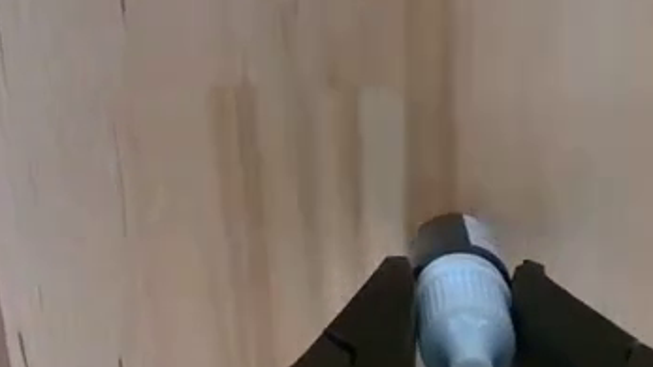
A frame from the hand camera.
Operator: As seen in the photo, which lies farther from the camera: the surface at (422, 166) or the surface at (390, 285)? Answer in a sentence.
Robot: That would be the surface at (422, 166).
Operator: The surface at (565, 14) is how far from the surface at (390, 285)? Use inches. Tell me briefly.
Robot: Best guess: 3 inches.
Operator: Calculate the distance from the surface at (6, 53) to the surface at (618, 57). Use inches. Tell me briefly.
Robot: Looks like 5 inches.
